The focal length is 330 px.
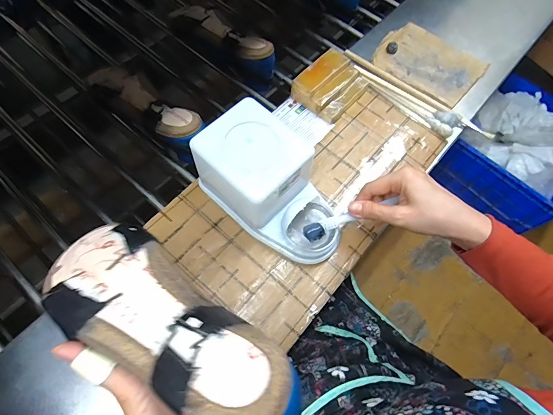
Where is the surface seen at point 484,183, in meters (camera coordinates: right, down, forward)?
(0.726, -0.084, 1.155)

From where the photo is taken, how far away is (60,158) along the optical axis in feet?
2.752

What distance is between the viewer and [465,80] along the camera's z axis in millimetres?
553

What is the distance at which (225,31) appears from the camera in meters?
0.569

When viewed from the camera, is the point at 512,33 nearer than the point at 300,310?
No

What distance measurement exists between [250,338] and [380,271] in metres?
1.115

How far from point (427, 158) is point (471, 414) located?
14.73 inches

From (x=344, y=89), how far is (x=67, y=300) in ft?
1.469

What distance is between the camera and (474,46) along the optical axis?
23.85 inches

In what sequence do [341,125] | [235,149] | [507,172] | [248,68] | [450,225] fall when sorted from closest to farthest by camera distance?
[450,225]
[235,149]
[341,125]
[248,68]
[507,172]

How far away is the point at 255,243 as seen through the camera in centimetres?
42.2

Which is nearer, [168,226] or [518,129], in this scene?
[168,226]

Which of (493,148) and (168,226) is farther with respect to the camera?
(493,148)

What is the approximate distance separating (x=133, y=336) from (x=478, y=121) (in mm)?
1251

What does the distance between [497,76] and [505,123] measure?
0.699 m

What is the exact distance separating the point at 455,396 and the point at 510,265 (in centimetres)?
16.8

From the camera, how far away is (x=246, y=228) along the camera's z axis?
16.32 inches

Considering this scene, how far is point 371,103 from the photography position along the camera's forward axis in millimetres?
524

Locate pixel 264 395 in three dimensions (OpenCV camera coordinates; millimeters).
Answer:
(-7, 103, 181)

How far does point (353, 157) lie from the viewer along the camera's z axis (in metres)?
0.483

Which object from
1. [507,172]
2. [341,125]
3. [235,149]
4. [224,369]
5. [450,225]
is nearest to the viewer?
[224,369]

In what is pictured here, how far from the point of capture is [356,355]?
433 mm

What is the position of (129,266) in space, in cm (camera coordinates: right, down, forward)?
(-10.8, 4.3, 24.4)
